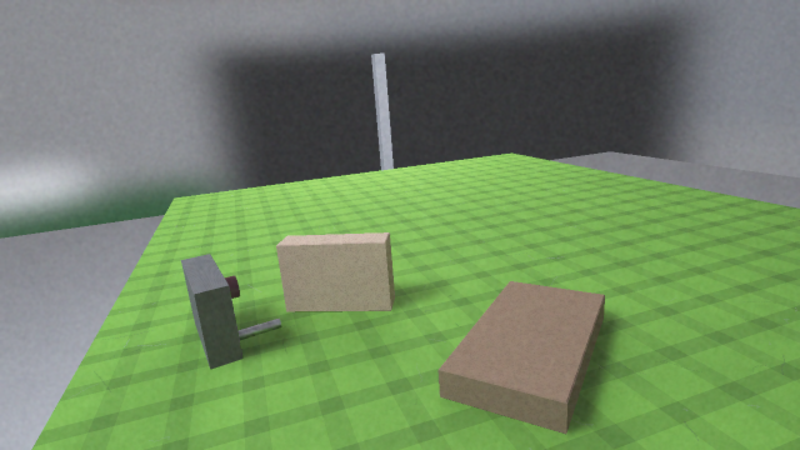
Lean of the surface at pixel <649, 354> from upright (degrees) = 90
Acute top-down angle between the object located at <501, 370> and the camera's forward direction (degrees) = 31
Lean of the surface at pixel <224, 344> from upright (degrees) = 0
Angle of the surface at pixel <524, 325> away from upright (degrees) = 90
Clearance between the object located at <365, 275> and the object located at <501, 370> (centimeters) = 8.7
